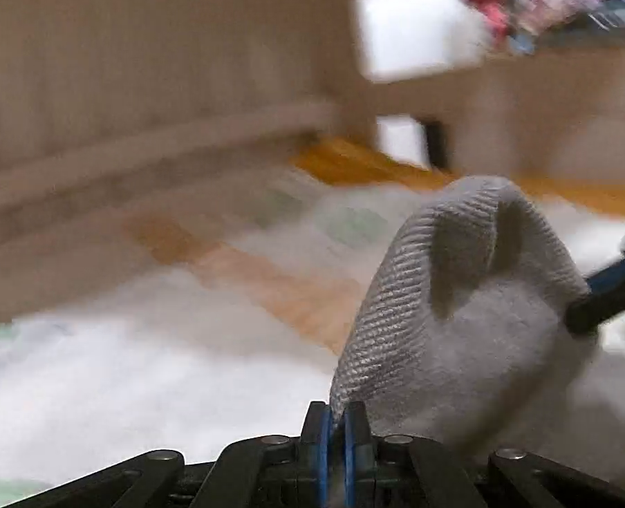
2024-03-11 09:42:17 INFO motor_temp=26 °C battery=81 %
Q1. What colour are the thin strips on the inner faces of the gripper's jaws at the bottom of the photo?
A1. The thin strips are blue.

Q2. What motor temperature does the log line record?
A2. The log line records a motor temperature of 26 °C.

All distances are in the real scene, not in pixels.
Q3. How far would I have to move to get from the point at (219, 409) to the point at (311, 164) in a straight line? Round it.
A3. 87 cm

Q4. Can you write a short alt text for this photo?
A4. A black gripper holds up a piece of grey ribbed fabric above a pale patterned surface with wooden panels behind it.

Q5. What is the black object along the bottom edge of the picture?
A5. A robot gripper

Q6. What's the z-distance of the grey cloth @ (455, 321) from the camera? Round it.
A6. 17 cm

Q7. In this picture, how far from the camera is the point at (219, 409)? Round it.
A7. 42 cm

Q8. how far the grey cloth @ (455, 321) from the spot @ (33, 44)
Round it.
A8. 114 cm

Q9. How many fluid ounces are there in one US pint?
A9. There are 16 US fluid ounces in one US pint.

